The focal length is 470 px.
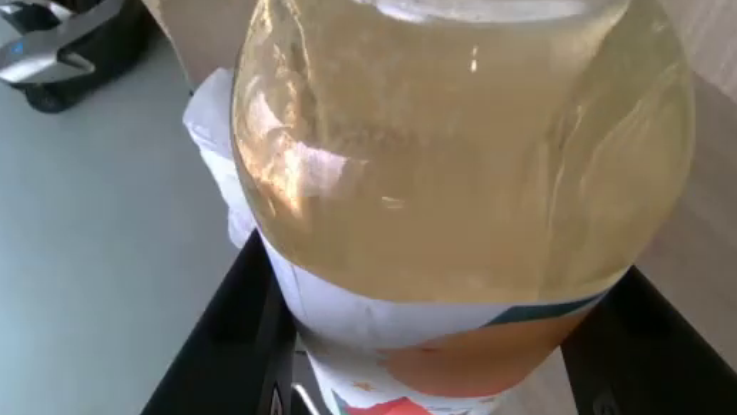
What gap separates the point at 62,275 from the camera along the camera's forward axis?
1.450 m

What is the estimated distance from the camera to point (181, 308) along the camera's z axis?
1.311 meters

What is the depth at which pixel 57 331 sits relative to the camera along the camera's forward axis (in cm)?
135.4

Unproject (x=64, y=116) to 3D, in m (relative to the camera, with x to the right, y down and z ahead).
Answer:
(-1.192, -0.357, 1.840)

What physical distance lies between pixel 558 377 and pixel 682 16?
36.7 centimetres

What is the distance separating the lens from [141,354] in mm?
1260

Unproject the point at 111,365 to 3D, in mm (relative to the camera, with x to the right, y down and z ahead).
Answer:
(-704, 435, 1261)

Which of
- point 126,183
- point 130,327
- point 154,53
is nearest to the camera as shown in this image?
point 130,327

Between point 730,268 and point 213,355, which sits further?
point 730,268

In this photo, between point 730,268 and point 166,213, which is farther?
point 166,213

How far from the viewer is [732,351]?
346mm

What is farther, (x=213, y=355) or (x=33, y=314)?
(x=33, y=314)

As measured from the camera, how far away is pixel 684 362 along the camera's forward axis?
0.237ft

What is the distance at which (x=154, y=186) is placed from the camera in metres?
1.562

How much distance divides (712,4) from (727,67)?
6.0 centimetres

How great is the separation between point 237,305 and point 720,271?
1.416 feet

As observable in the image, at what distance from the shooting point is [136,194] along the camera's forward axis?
61.44 inches

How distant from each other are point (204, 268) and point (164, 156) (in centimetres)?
49.7

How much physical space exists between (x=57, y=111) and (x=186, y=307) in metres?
1.111

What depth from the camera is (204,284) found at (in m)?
1.335

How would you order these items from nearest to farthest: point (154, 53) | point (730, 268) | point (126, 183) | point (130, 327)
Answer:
point (730, 268), point (130, 327), point (126, 183), point (154, 53)

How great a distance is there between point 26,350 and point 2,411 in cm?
16.7

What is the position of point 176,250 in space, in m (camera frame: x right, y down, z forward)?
(-0.586, 0.131, 1.417)
